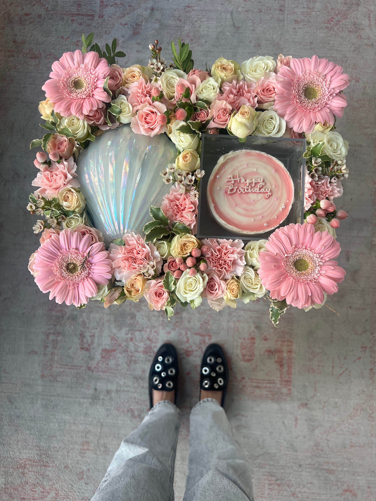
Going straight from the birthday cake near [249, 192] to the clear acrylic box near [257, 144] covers 2.6 inches.
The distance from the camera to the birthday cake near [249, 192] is 19.2 inches.
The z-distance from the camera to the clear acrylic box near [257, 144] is 19.2 inches.
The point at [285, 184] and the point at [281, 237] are 3.6 inches apart.
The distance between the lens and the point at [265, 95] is 18.9 inches.
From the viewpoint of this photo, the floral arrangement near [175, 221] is 18.9 inches away.
